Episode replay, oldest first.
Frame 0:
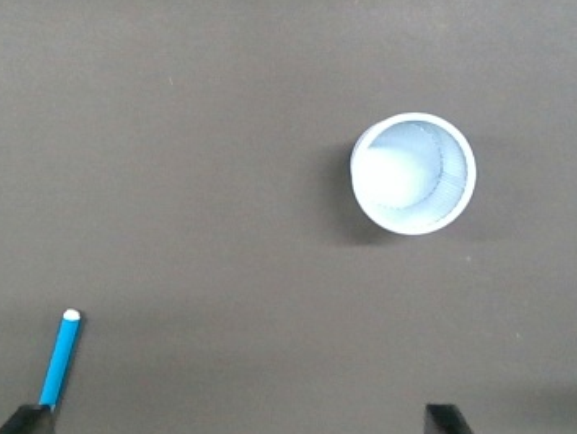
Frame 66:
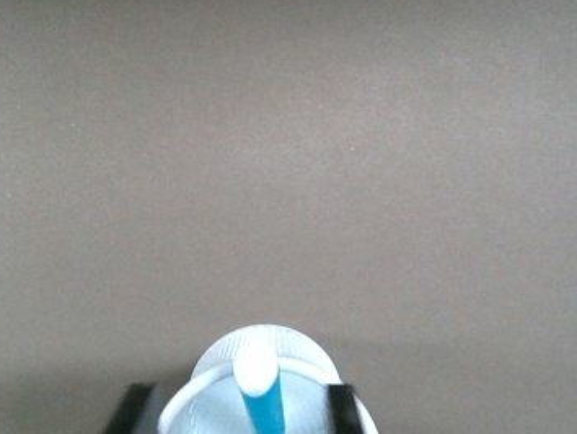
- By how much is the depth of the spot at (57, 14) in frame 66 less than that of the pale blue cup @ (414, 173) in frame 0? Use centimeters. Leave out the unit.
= 22.6
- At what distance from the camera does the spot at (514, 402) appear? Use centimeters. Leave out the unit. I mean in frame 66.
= 33.9
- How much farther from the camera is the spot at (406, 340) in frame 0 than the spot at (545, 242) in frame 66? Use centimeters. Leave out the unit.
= 24.8
